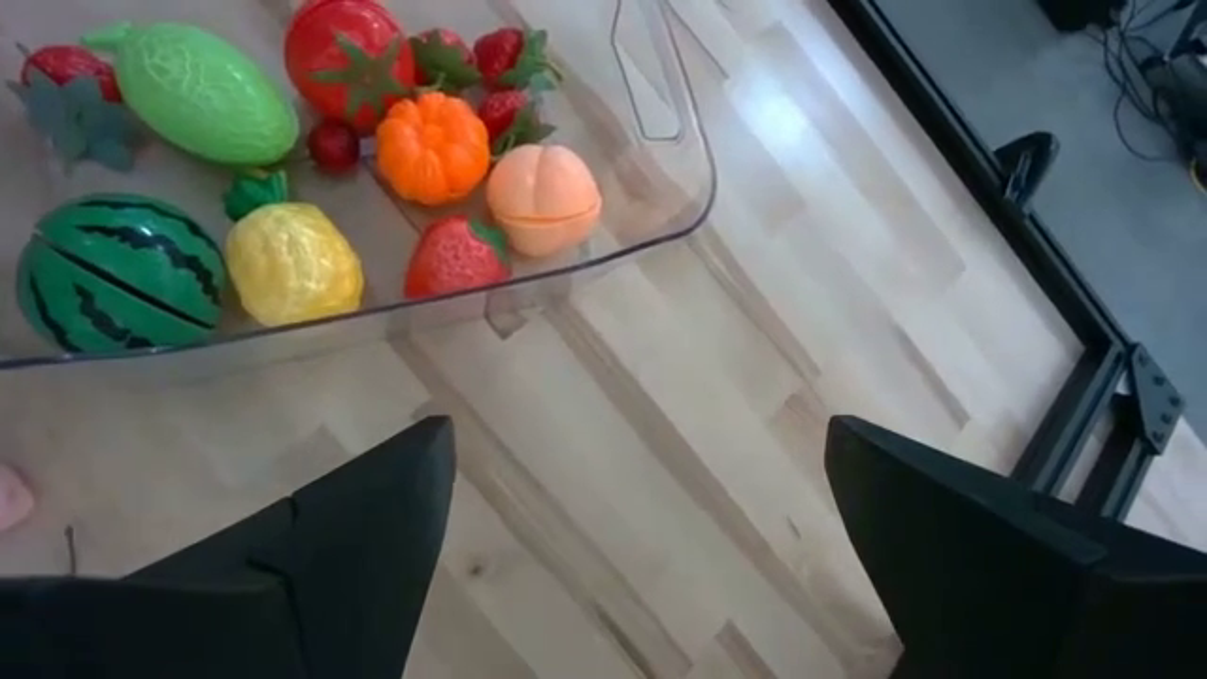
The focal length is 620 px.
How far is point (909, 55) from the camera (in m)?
0.449
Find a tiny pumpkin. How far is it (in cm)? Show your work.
Position in the image: (434, 140)
Opposite edges: (378, 149), (489, 149)
Size in the image = 489 - 378 = 111 px
True size ≈ 4.9 cm
Distance from the camera = focal length · true size / size in the image = 620 · 4.9 / 111 = 27.4 cm
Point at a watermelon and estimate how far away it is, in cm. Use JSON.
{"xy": [119, 270], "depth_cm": 20.1}
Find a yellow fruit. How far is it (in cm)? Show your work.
Position in the image: (291, 257)
Opposite edges: (231, 274), (351, 249)
Size in the image = √((351 - 231)² + (274 - 249)²) = 123 px
True size ≈ 4.5 cm
Distance from the camera = focal length · true size / size in the image = 620 · 4.5 / 123 = 22.7 cm
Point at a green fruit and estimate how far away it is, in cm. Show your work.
Position in the image: (198, 91)
Opposite edges: (153, 129), (232, 45)
Size in the image = √((232 - 153)² + (129 - 45)²) = 115 px
True size ≈ 4.7 cm
Distance from the camera = focal length · true size / size in the image = 620 · 4.7 / 115 = 25.3 cm
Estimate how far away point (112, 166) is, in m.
0.260
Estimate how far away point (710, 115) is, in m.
0.389
